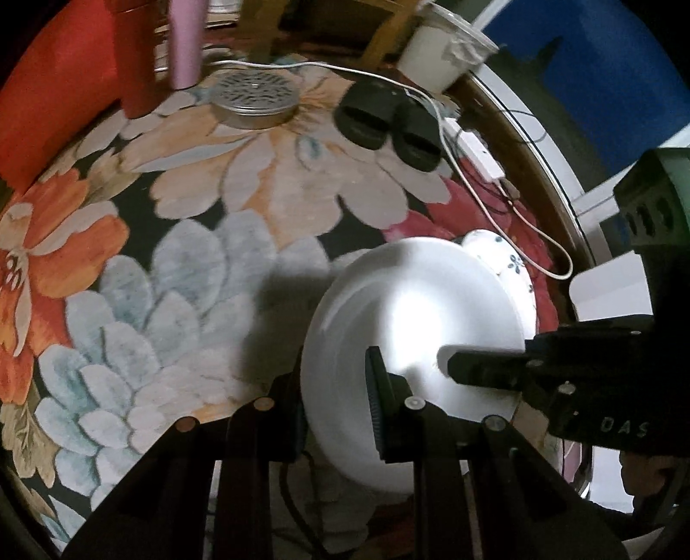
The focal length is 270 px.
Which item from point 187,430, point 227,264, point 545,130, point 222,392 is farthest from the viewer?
point 545,130

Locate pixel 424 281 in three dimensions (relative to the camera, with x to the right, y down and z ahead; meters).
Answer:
(0.040, -0.003, 0.128)

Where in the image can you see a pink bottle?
[186,43]

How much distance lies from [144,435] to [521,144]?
0.927 metres

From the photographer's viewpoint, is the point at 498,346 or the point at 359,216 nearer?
the point at 498,346

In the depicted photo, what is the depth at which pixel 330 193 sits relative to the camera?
32.5 centimetres

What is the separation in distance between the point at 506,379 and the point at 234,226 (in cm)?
27.5

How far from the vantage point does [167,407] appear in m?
0.189

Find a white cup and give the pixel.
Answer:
(444, 47)

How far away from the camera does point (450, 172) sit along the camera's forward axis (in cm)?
45.1

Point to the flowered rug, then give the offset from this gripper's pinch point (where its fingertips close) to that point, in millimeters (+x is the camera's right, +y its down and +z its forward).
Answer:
[215, 224], offset (-138, -103, 127)

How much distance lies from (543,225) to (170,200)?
0.798 m

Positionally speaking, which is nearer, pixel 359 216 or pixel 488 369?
pixel 488 369

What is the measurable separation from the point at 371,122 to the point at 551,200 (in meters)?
0.518

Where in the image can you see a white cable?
(470,189)

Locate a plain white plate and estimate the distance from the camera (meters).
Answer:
(413, 318), 0.141 meters

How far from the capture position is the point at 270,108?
29.0 cm

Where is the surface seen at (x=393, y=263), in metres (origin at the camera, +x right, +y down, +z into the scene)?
(0.023, -0.011, 0.121)

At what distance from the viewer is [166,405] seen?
189mm

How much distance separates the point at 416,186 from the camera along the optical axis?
1.290 ft

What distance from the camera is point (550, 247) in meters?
0.552

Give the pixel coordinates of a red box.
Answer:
[56, 86]

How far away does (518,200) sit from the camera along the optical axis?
553 millimetres
